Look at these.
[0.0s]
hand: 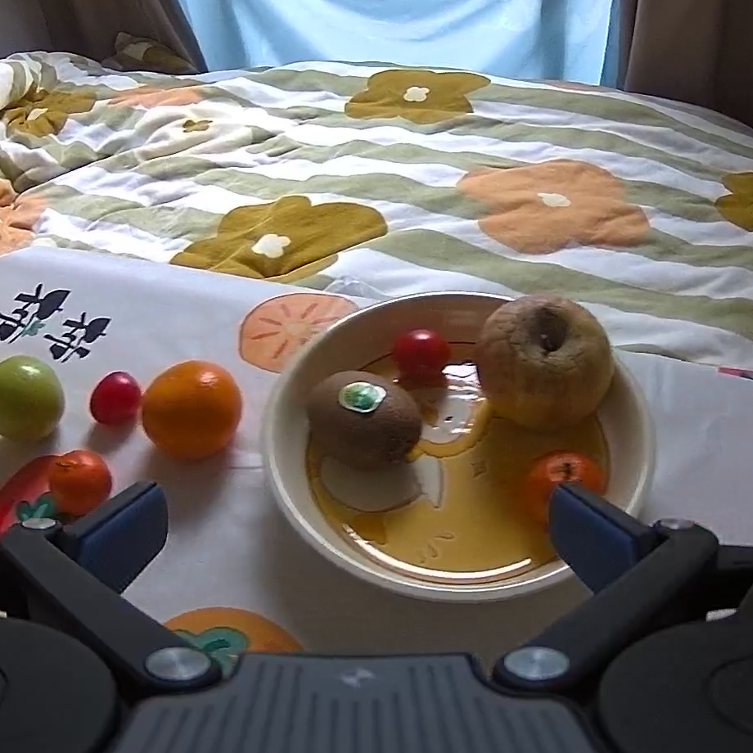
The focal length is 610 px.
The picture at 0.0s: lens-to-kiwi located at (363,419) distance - 29.5 cm.
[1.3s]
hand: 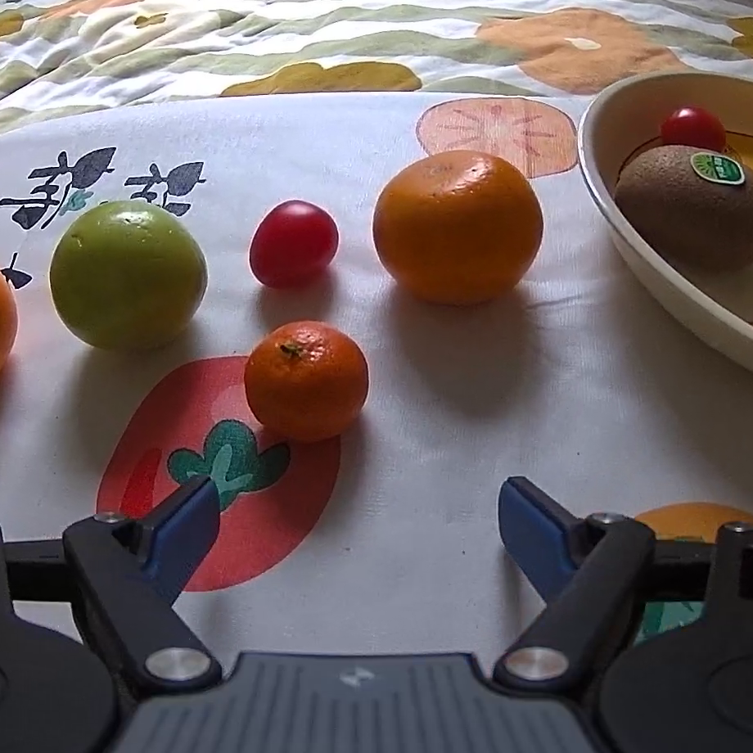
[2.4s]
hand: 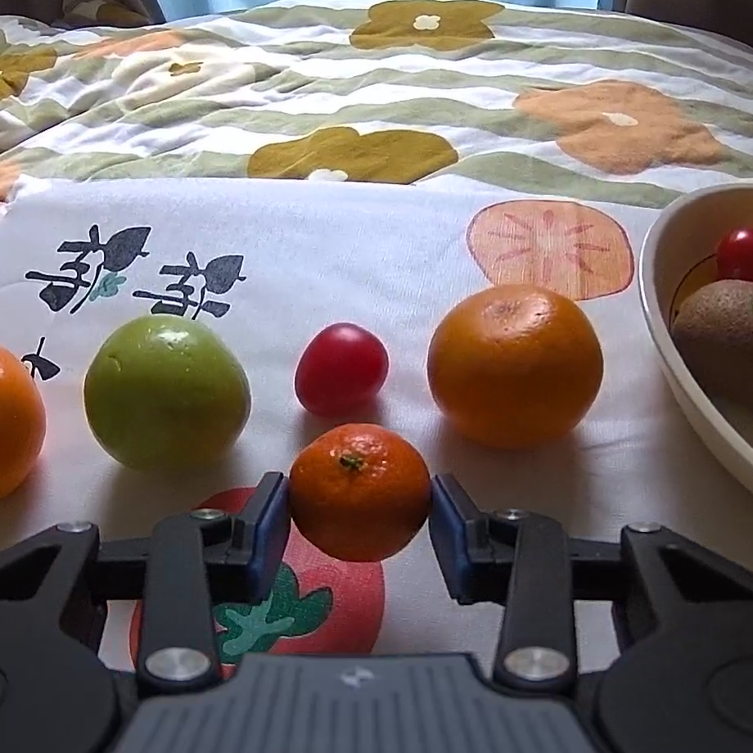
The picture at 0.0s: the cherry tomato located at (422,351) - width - 3.3 cm.
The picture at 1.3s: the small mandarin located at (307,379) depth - 17.0 cm.
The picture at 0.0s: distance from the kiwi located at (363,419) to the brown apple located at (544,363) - 9.2 cm.
